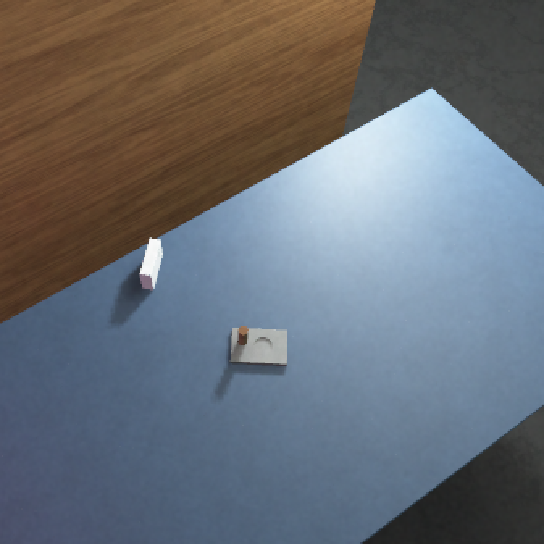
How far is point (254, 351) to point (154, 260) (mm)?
235
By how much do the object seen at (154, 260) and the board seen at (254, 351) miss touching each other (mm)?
160
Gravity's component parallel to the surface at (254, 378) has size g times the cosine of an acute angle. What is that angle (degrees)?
90
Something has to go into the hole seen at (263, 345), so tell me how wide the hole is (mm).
32
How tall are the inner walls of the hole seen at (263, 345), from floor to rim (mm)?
3
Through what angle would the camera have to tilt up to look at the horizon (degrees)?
59
